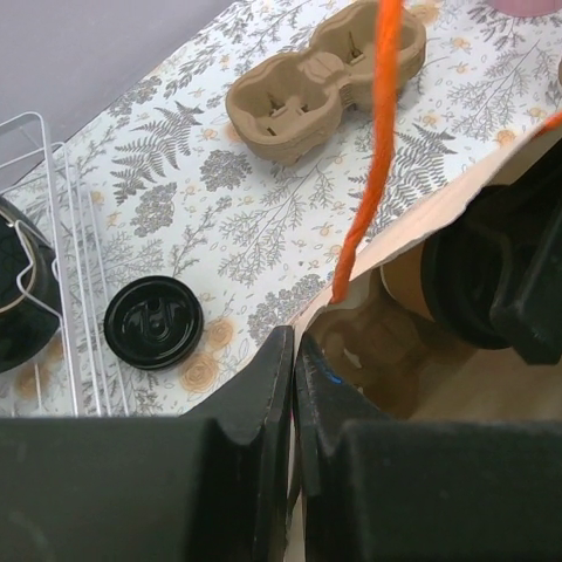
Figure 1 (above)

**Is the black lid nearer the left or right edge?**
left

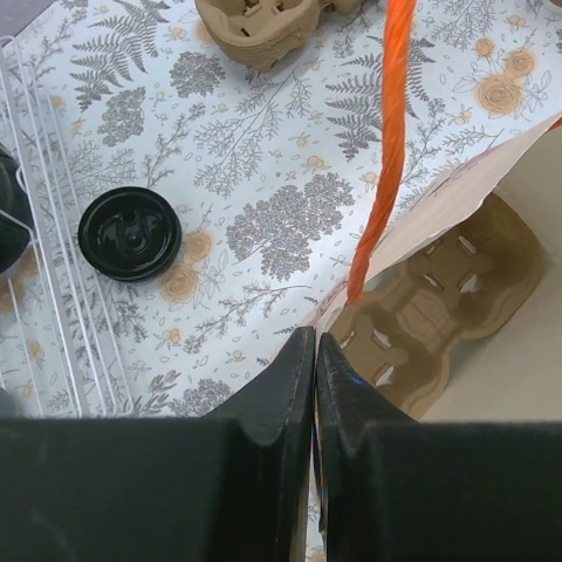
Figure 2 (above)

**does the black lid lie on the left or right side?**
left

